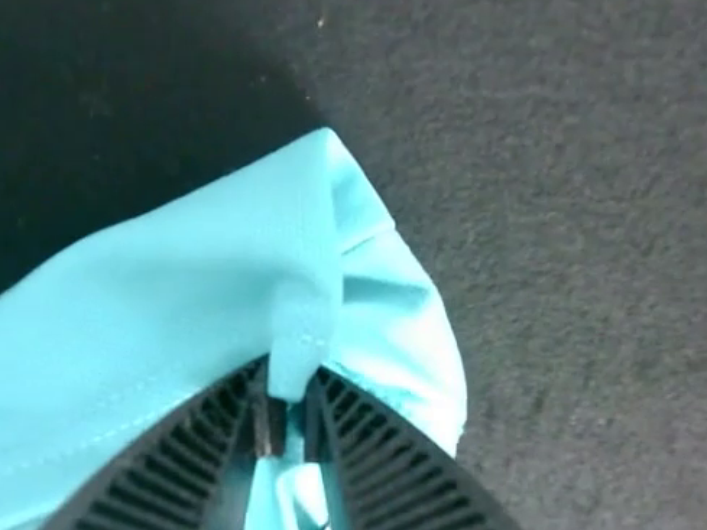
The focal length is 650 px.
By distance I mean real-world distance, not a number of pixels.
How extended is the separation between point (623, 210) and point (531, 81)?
4.3 cm

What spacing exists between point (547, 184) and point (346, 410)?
9.7 centimetres

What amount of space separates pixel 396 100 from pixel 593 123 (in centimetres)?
5.2

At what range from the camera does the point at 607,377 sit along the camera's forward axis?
0.186 metres

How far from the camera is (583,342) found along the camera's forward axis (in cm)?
18.5

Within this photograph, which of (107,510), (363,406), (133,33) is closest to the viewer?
(107,510)

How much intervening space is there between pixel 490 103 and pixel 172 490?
0.427ft

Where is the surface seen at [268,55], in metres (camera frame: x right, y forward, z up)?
(-0.023, 0.175, 0.056)

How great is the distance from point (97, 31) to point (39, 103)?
25mm

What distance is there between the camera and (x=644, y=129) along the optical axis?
0.593ft

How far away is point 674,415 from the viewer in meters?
0.188

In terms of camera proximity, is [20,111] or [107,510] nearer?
[107,510]

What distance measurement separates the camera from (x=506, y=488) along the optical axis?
18.8cm

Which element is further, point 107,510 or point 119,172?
point 119,172

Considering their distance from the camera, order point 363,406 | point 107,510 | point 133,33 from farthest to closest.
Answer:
point 133,33, point 363,406, point 107,510

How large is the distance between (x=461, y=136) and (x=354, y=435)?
100 mm

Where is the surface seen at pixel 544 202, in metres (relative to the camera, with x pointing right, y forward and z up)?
(0.051, 0.181, 0.017)

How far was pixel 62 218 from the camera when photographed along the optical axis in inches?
6.97

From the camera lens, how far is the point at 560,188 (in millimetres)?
181

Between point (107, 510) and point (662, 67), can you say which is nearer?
point (107, 510)

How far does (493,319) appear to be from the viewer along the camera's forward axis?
0.184 meters

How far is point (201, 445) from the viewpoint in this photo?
102 mm

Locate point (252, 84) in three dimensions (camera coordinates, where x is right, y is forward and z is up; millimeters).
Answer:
(-27, 176, 49)
